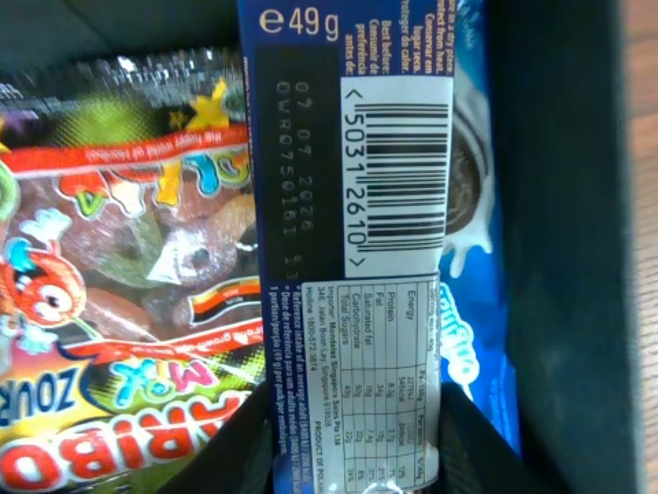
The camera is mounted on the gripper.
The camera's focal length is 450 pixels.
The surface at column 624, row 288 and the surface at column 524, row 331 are 2.0 inches apart.
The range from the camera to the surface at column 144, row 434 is 5.9 inches.
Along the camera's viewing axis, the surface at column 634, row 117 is 7.1 inches out.
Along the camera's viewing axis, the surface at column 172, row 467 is 6.1 inches out.
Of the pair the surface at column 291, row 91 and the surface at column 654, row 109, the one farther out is the surface at column 654, row 109.
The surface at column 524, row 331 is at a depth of 5.9 inches.
